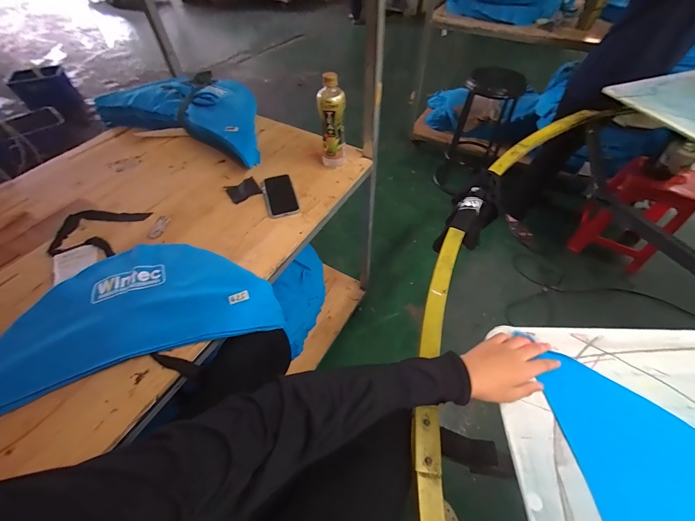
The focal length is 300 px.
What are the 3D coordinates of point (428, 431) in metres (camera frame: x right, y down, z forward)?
(0.145, 0.304, 0.531)

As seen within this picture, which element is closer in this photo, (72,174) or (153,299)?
(153,299)

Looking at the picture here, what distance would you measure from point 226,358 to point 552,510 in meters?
0.549

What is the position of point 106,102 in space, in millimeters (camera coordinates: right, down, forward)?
(-713, -467, 884)

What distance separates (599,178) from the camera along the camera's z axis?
4.133ft

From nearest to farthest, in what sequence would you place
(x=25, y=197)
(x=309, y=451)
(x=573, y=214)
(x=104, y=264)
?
(x=309, y=451)
(x=104, y=264)
(x=25, y=197)
(x=573, y=214)

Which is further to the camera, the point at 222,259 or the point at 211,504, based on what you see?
the point at 222,259

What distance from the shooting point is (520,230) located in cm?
173.8

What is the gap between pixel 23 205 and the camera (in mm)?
716

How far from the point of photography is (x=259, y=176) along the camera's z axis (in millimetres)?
775

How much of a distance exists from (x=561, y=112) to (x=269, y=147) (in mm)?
1221

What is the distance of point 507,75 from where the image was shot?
4.904 feet

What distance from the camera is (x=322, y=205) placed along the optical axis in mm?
728

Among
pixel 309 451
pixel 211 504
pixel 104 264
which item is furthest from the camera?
pixel 104 264

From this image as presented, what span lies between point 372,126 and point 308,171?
20.5 cm

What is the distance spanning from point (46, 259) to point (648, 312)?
6.390 ft

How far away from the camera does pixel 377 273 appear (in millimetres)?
1682

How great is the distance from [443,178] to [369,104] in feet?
4.788

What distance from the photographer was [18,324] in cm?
49.5

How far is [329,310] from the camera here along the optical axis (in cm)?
129.3

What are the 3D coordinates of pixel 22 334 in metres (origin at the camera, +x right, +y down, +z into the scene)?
(-0.523, 0.119, 0.482)

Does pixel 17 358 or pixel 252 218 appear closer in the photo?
pixel 17 358

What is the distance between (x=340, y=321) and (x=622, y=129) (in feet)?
6.146
